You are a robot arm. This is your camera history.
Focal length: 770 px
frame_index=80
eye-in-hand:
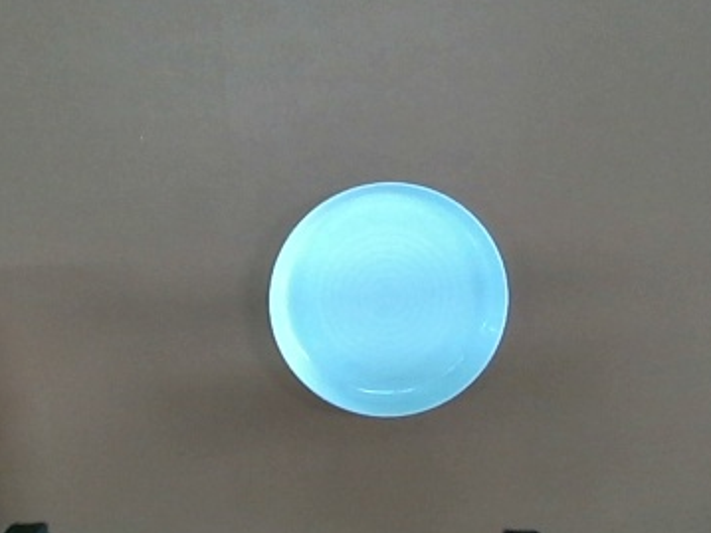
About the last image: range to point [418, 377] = 614 mm
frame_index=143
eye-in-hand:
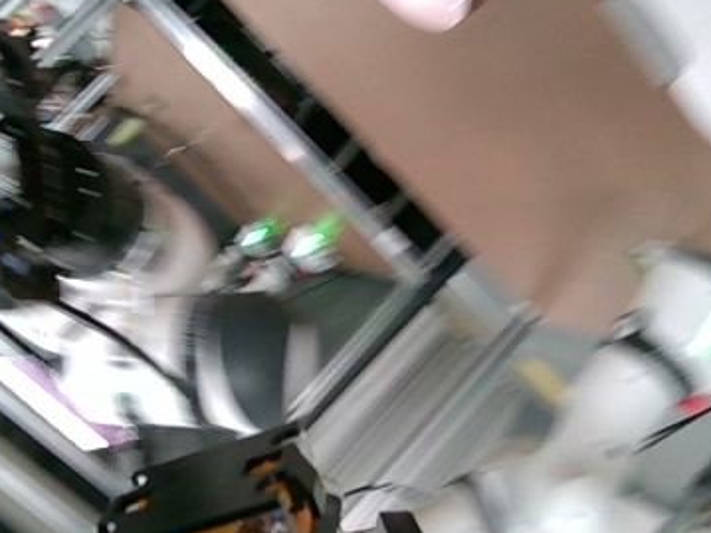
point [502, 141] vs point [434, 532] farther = point [502, 141]
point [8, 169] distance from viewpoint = 414 mm
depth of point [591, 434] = 816 mm
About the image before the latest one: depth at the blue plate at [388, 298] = 606 mm
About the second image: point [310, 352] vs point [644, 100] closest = point [310, 352]
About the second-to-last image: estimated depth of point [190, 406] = 619 mm
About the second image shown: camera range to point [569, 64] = 824 mm
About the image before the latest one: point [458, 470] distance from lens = 637 mm
